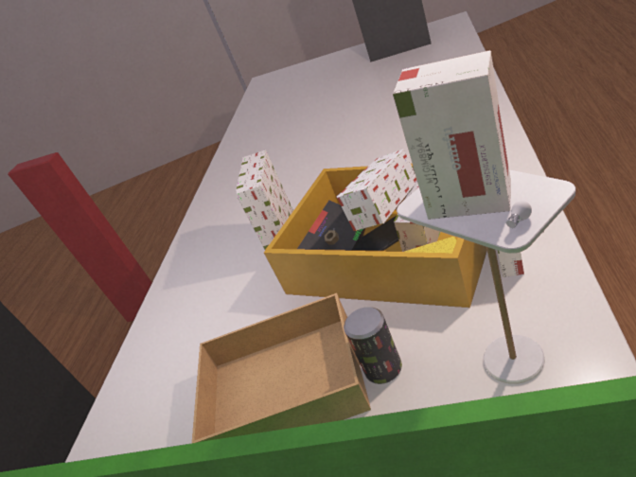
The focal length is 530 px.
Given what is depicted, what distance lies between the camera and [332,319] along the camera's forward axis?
101.7 cm

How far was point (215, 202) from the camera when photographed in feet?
5.26

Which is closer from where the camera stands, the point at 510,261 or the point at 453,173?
the point at 453,173

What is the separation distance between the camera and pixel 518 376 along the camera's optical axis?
31.05 inches

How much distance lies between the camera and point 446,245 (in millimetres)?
1026

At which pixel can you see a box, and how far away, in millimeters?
(455,136), 567 millimeters

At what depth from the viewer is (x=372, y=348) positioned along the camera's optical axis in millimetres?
822

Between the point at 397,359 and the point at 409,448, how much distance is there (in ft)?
1.39

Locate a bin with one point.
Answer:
(279, 375)

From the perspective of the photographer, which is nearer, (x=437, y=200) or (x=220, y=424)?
(x=437, y=200)

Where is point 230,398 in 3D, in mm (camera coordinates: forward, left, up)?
(967, 156, -287)

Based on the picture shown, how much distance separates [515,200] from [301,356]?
521 mm

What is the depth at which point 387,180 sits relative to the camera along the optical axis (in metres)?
1.04

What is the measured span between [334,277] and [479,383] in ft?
1.14

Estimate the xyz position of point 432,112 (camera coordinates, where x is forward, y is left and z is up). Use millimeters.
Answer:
(557, -121, 133)

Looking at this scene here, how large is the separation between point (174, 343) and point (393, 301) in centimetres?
47.8

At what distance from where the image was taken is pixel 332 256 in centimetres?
99.9

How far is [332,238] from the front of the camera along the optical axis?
1.08 metres

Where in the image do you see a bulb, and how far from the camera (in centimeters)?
[519, 213], 57.5 centimeters

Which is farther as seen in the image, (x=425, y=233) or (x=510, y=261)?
(x=425, y=233)
